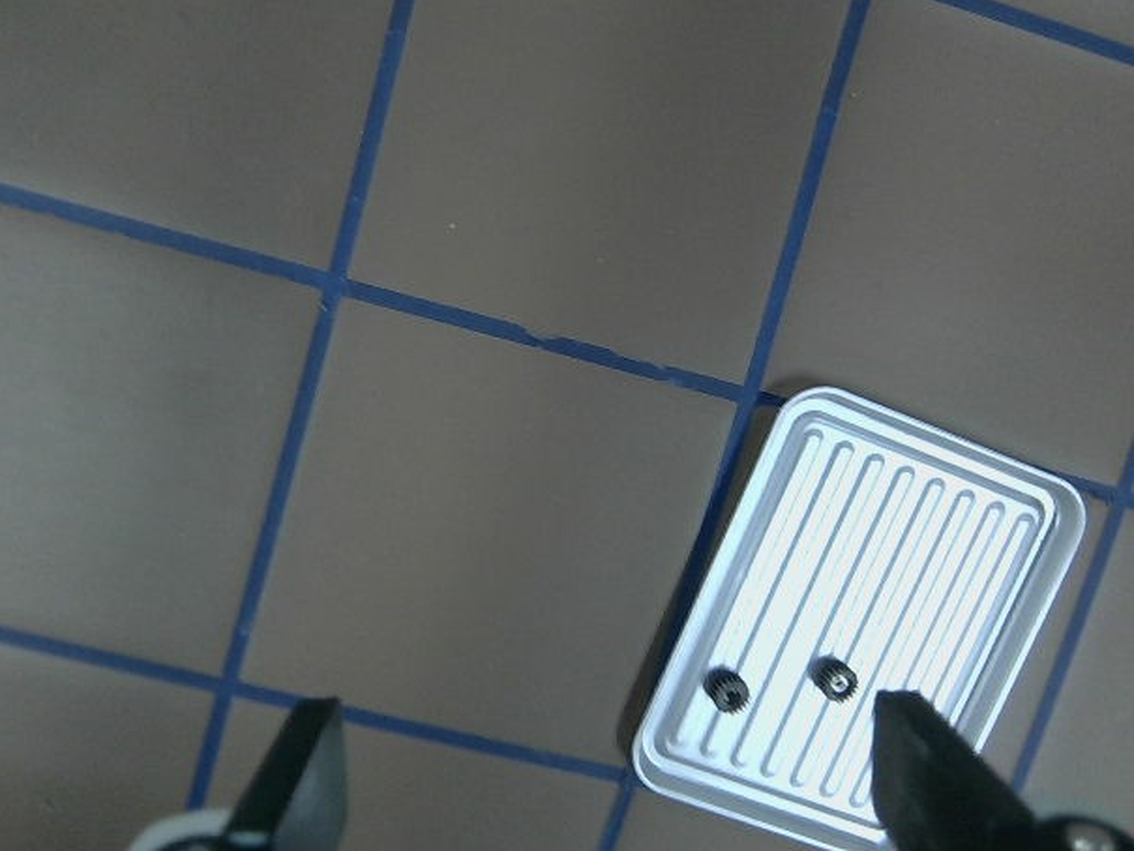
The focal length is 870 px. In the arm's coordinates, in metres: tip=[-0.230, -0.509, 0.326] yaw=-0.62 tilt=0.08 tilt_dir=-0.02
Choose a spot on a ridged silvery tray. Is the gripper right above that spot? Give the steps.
Ridged silvery tray: pixel (898, 552)
Spot straight below the gripper: (523, 466)
Error right in the image ≈ 0.217 m
Error up in the image ≈ -0.059 m
Image right, in the arm's axes = (cos(yaw), sin(yaw)) = (cos(-0.62), sin(-0.62)) = (0.814, -0.581)
Image up, in the arm's axes = (-sin(yaw), cos(yaw)) = (0.581, 0.814)
Move = error right × image right + error up × image up = 0.217 × (0.814, -0.581) + (-0.059) × (0.581, 0.814) = (0.142, -0.174) m
New position = tip + move = (-0.230, -0.509) + (0.142, -0.174) = (-0.088, -0.683) m
Length of the move = √(0.142² + (-0.174)²) = 0.225 m
Lined up (within 0.02 m)? 0.225 ≥ 0.02, so no
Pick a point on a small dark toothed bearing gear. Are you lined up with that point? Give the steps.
Small dark toothed bearing gear: pixel (728, 690)
Spot straight below the gripper: (523, 466)
Error right in the image ≈ 0.113 m
Error up in the image ≈ -0.133 m
Image right, in the arm's axes = (cos(yaw), sin(yaw)) = (cos(-0.62), sin(-0.62)) = (0.814, -0.581)
Image up, in the arm's axes = (-sin(yaw), cos(yaw)) = (0.581, 0.814)
Move = error right × image right + error up × image up = 0.113 × (0.814, -0.581) + (-0.133) × (0.581, 0.814) = (0.015, -0.174) m
New position = tip + move = (-0.230, -0.509) + (0.015, -0.174) = (-0.215, -0.683) m
Length of the move = √(0.015² + (-0.174)²) = 0.175 m
Lined up (within 0.02 m)? 0.175 ≥ 0.02, so no
